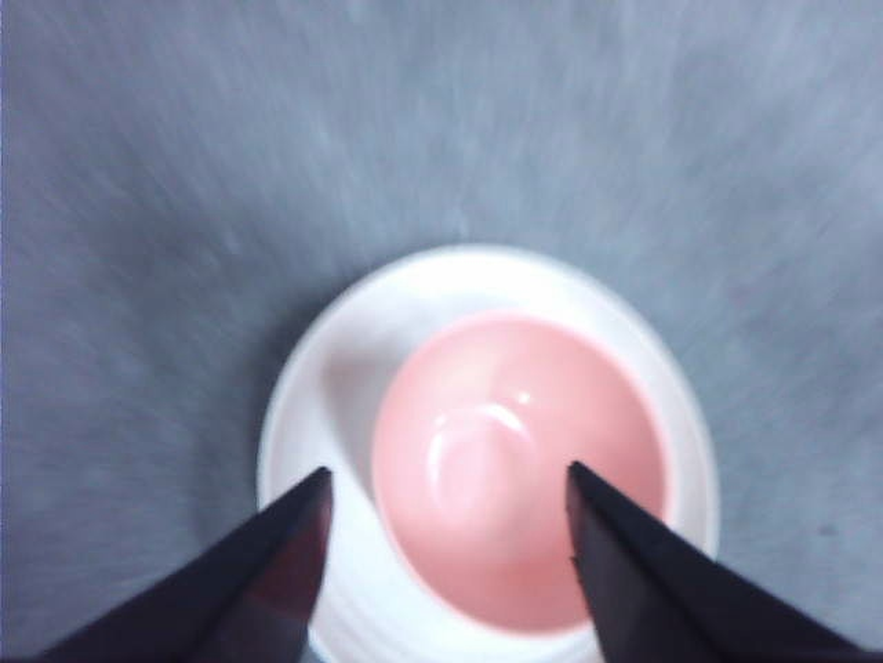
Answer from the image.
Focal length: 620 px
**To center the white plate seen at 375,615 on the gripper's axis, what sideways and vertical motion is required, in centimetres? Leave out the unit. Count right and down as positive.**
(-3, 12)

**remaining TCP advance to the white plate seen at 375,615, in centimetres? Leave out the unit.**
9

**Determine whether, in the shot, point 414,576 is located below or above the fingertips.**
below

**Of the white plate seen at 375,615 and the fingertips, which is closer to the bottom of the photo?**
the white plate seen at 375,615

